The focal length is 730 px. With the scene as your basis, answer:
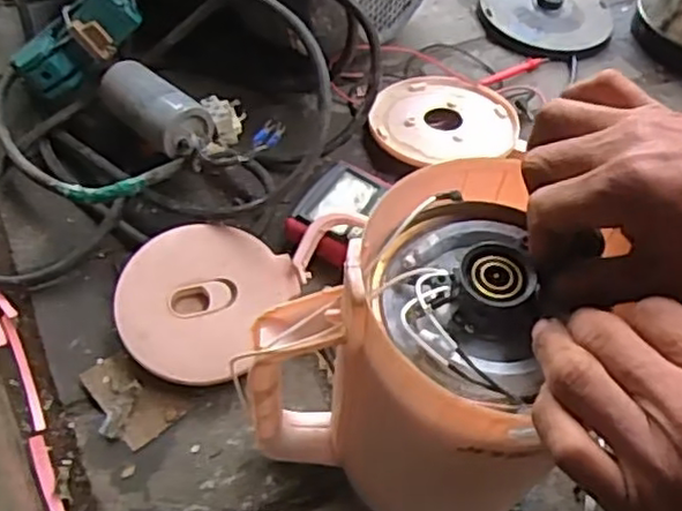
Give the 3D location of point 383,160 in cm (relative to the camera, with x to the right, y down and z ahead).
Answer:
(4.0, -8.9, 68.2)

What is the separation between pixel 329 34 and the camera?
2.192 ft

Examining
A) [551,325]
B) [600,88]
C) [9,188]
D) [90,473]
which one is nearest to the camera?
[551,325]

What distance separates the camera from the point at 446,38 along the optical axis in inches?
32.01

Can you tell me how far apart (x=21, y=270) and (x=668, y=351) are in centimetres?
49.3

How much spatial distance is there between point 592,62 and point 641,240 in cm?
55.7

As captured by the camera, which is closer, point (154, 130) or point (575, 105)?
point (575, 105)

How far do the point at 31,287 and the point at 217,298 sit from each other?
154 millimetres

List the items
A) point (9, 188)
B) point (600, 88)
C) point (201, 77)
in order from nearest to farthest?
point (600, 88)
point (9, 188)
point (201, 77)

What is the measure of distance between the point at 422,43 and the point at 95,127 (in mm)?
363

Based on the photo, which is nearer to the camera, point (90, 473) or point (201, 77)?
point (90, 473)

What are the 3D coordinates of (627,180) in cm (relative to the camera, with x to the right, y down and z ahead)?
(11.8, -3.1, 30.1)

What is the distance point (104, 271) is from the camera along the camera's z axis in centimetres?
59.5

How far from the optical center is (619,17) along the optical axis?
2.879 ft

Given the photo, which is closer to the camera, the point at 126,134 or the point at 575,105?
the point at 575,105

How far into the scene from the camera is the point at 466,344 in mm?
364

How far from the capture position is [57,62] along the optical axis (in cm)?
64.1

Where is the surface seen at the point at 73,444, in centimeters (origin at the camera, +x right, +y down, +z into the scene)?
(-18.4, 13.0, 50.9)

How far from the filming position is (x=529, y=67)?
0.786m

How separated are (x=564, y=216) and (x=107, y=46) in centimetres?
47.0

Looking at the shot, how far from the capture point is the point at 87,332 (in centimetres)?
55.9

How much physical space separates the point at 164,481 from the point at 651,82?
0.650m

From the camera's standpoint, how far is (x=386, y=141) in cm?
68.7
